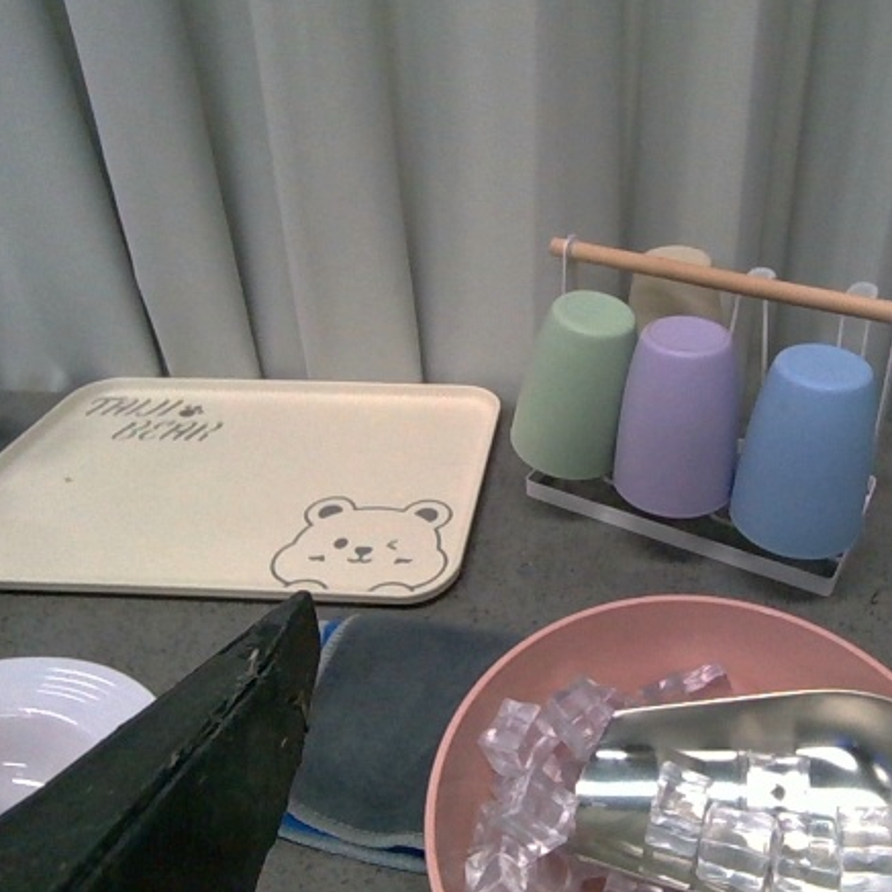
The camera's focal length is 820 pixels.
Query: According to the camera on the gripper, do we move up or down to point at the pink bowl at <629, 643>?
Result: down
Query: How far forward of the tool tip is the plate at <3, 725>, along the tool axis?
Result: approx. 20.0 centimeters
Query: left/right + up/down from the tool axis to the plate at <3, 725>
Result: left 29.4 centimeters; down 26.2 centimeters
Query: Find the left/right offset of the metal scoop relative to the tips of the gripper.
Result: right 10.5 centimeters
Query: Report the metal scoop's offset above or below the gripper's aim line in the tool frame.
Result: down 18.1 centimeters
